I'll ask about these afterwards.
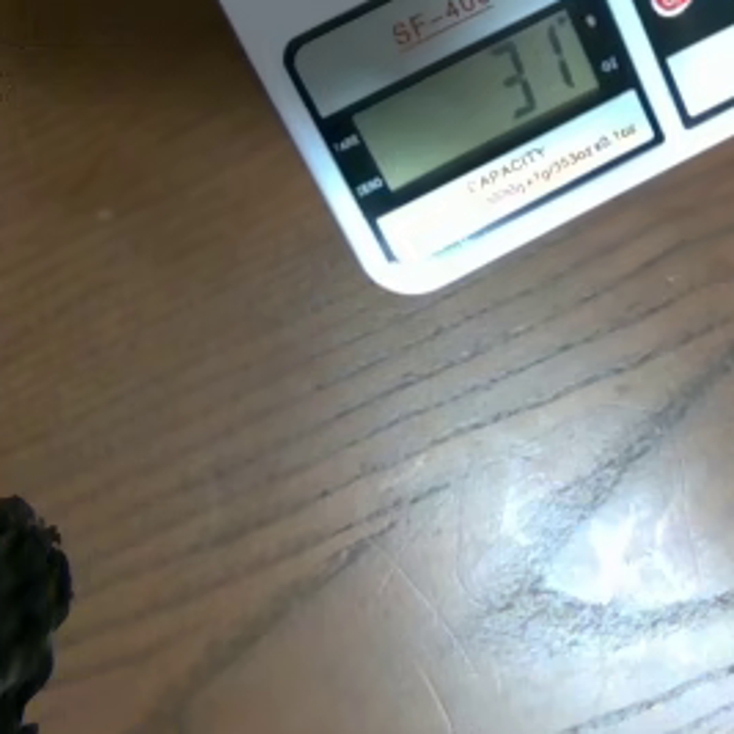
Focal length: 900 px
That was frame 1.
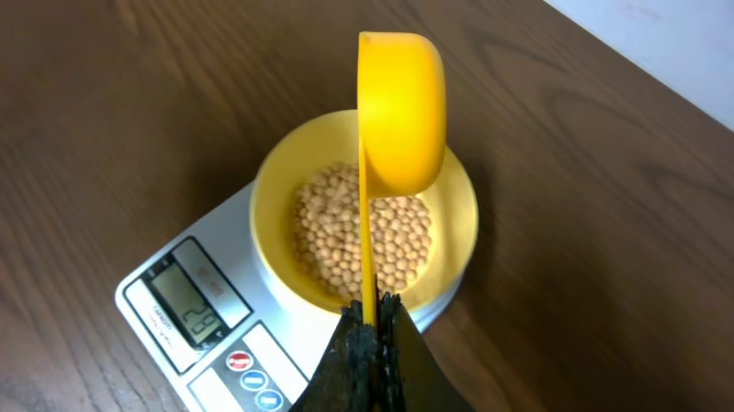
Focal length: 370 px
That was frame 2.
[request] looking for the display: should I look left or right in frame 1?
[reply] right
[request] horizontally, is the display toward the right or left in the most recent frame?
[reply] left
